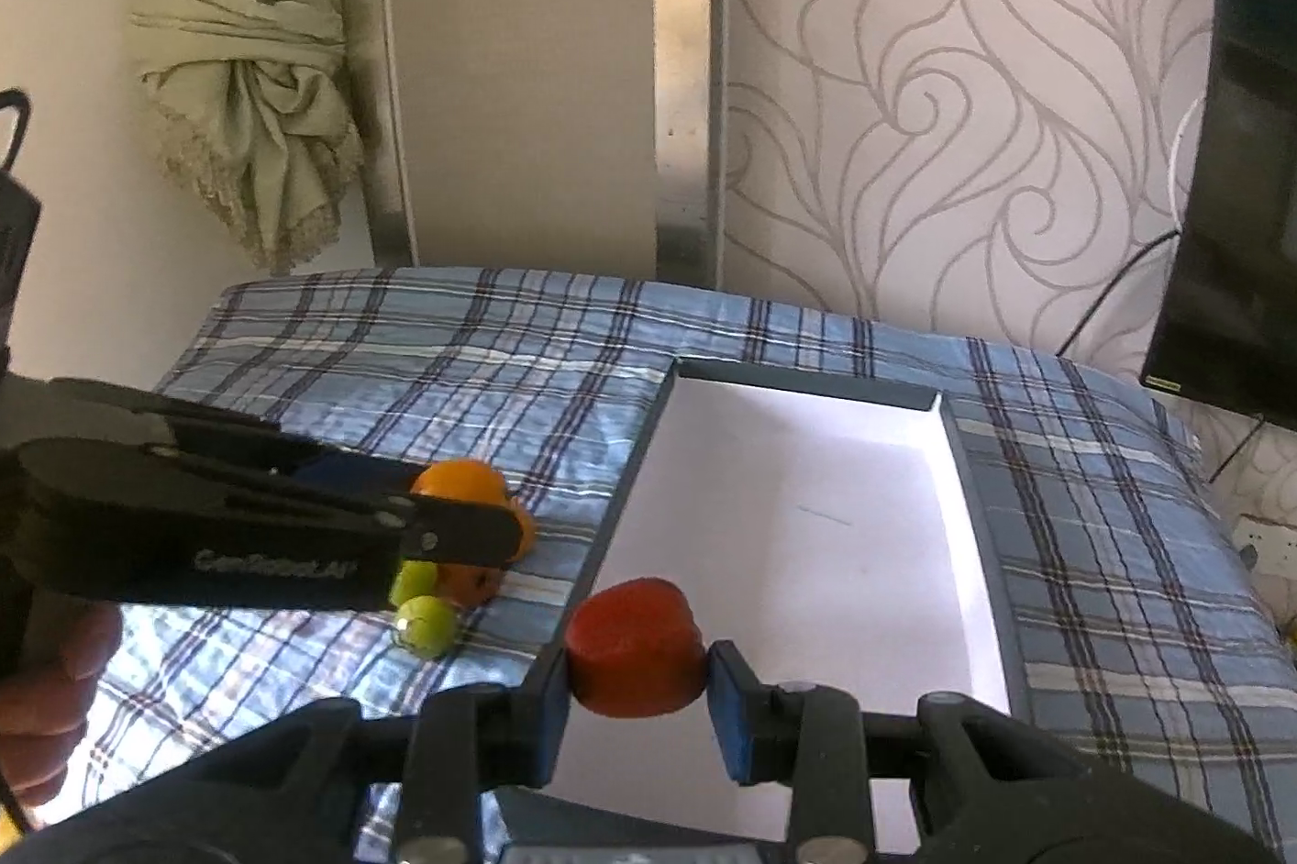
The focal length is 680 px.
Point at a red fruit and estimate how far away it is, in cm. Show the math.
Location: (635, 647)
Edge pixels: (627, 582), (644, 717)
Apparent size = √((644 − 627)² + (717 − 582)²) = 136 px
Actual size ≈ 2.9 cm
Distance = focal length × actual size / apparent size = 680 × 2.9 / 136 = 14.5 cm
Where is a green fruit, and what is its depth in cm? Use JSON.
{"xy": [426, 625], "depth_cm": 27.7}
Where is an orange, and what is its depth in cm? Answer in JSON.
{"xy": [472, 481], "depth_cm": 21.2}
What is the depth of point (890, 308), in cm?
67.0
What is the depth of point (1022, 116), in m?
0.50
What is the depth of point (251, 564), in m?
0.11
